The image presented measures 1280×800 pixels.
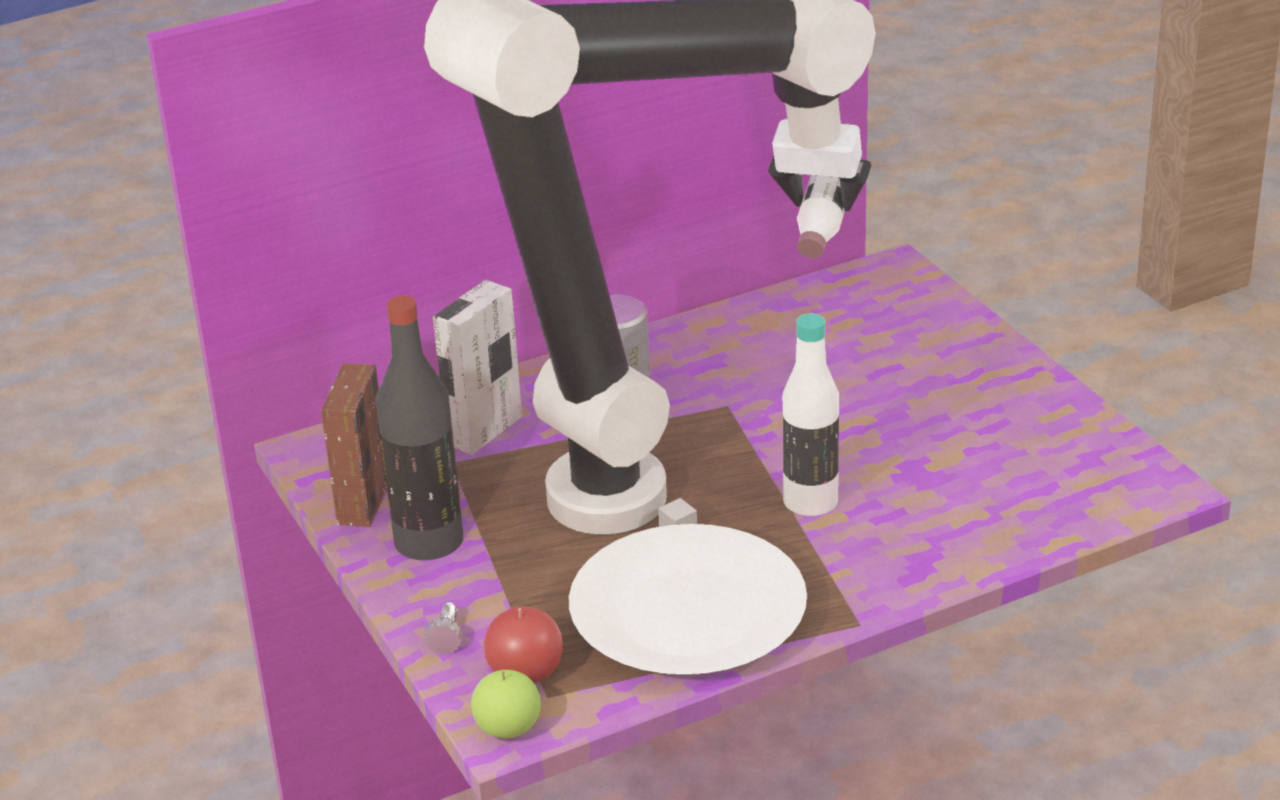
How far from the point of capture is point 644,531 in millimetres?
2470

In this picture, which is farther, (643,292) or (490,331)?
(643,292)

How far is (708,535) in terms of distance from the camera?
2.467 m

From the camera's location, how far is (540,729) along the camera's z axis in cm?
225.5

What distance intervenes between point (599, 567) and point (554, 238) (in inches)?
14.38

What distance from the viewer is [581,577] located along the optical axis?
2411 millimetres

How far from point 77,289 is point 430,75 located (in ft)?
6.544

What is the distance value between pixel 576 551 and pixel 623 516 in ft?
0.207

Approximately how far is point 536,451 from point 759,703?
0.912 metres

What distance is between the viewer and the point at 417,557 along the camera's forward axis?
2.485 m

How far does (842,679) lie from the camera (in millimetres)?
3451

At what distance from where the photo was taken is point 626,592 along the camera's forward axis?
7.929ft

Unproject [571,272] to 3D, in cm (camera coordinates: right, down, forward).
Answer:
(-6.9, -12.8, 232.1)

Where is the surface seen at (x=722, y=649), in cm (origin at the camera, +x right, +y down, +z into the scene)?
(8.3, 25.2, 233.6)

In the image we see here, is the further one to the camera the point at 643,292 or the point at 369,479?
the point at 643,292

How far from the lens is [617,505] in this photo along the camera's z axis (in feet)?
8.179

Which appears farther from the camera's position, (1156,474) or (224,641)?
(224,641)
